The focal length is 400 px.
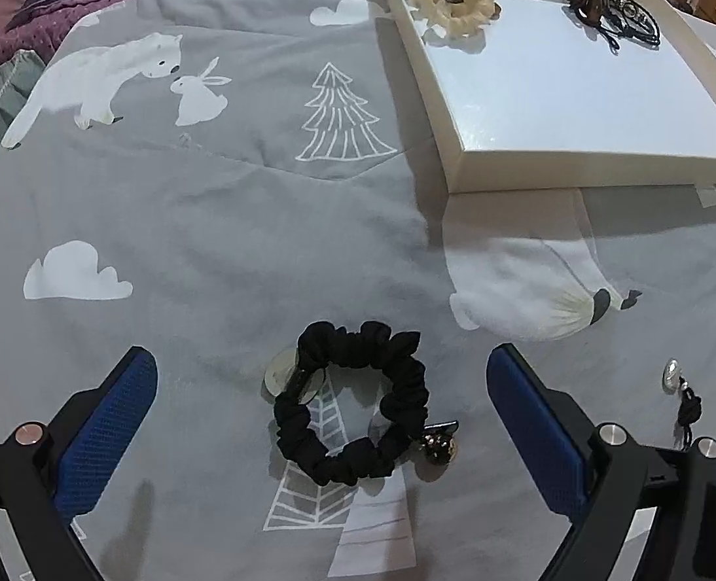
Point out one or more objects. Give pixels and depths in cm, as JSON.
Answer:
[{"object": "black scrunchie", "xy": [353, 402], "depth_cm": 16.4}, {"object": "tray", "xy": [450, 146], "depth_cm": 18.2}]

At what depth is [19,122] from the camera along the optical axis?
220mm

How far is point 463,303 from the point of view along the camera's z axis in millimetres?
179

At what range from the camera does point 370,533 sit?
0.473 feet

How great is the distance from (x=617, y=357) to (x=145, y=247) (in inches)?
9.58

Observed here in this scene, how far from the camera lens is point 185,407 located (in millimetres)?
159

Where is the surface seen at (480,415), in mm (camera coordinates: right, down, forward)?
(52, 54, 162)

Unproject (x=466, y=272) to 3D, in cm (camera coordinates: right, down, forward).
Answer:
(5.1, -0.8, 18.4)

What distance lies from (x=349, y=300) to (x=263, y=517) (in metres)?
0.102

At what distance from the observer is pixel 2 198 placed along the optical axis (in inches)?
7.65

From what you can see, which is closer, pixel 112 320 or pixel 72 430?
pixel 72 430

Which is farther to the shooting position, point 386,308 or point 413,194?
point 413,194

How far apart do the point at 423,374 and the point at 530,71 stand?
0.221m

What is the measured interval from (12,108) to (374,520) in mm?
1227

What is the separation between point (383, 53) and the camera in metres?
0.237

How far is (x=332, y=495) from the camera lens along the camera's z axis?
0.490 feet

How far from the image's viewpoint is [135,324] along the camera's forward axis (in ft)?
0.559

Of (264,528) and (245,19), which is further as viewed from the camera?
(245,19)
